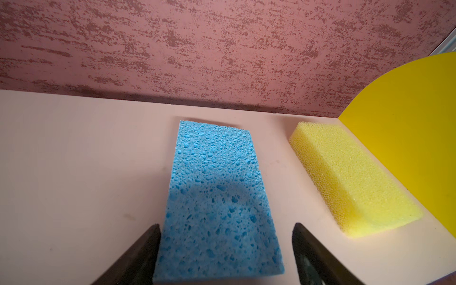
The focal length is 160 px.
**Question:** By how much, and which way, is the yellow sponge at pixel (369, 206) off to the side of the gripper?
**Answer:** Right 11.6 centimeters.

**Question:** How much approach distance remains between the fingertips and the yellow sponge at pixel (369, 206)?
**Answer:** Approximately 3.0 centimeters.

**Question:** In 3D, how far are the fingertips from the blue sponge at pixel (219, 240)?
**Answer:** Approximately 0.5 centimeters.

